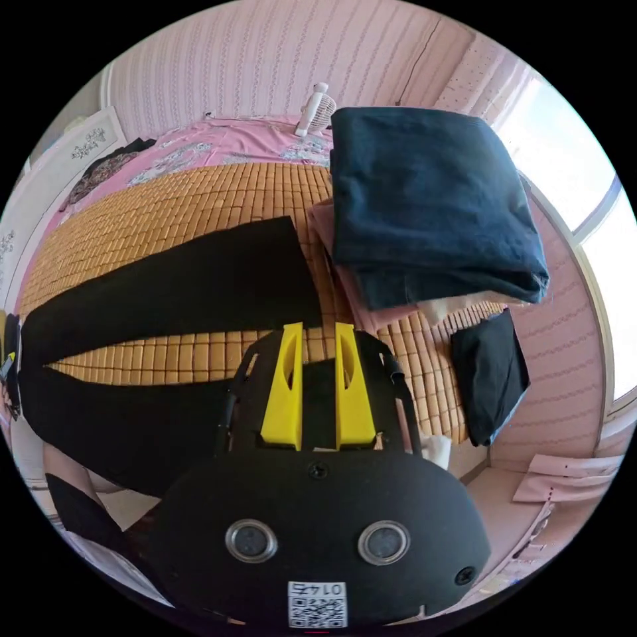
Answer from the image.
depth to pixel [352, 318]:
14 inches
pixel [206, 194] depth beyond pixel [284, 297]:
3 inches
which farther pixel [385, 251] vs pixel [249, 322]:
Pixel [249, 322]
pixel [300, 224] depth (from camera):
17 inches
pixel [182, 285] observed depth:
12 inches
